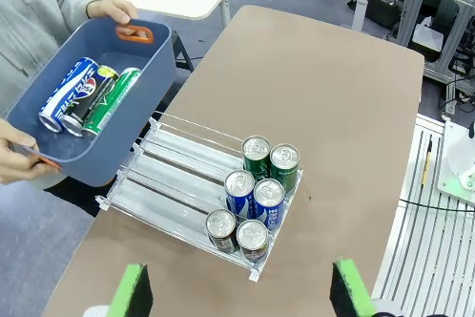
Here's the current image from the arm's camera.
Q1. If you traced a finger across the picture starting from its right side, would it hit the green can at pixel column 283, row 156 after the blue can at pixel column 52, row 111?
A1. no

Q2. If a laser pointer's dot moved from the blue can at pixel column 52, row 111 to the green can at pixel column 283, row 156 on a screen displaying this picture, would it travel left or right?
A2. right

